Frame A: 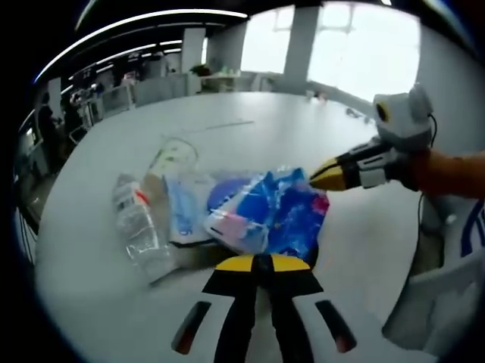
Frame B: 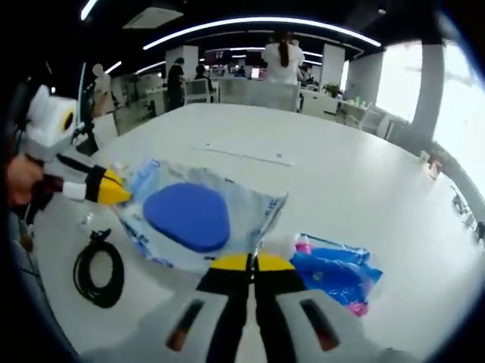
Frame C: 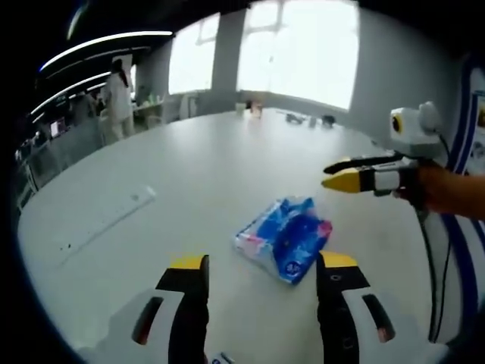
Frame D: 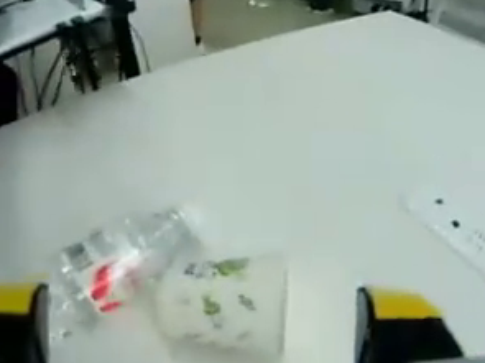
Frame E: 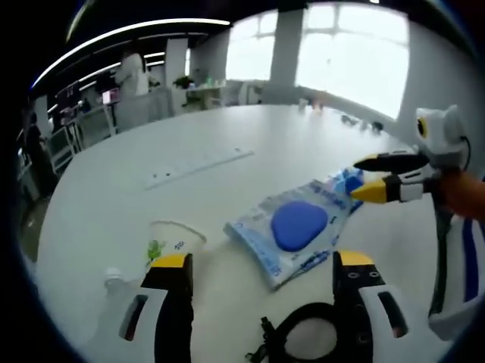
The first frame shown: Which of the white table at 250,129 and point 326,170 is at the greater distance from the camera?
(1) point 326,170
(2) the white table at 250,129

(2)

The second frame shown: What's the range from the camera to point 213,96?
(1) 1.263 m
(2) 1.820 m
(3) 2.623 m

(3)

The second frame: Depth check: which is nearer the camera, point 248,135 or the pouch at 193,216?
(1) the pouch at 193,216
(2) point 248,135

(1)

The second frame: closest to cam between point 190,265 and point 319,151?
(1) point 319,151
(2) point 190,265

(2)

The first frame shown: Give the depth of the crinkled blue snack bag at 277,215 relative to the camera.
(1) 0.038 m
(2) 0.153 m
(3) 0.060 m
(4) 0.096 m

(2)

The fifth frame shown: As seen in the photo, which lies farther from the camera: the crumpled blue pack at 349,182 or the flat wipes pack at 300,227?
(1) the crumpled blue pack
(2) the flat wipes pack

(1)

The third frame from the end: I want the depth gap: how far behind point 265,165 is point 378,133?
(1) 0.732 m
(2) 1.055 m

(2)

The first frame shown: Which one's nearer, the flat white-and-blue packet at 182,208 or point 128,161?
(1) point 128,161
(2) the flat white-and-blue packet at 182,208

(2)

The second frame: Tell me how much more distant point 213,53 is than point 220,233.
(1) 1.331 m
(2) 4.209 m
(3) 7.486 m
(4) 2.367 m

(4)

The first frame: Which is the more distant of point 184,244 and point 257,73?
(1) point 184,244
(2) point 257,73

(2)

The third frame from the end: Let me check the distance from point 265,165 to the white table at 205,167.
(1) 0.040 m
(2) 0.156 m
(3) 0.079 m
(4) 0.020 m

(2)

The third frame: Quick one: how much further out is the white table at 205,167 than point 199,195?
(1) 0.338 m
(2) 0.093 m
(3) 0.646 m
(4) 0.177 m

(2)

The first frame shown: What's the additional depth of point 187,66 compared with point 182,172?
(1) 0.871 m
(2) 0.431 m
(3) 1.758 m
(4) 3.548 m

(4)

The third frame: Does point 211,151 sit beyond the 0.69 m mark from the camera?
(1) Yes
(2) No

(2)

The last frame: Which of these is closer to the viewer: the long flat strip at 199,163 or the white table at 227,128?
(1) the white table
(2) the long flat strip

(2)

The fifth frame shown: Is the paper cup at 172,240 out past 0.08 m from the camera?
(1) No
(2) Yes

(2)

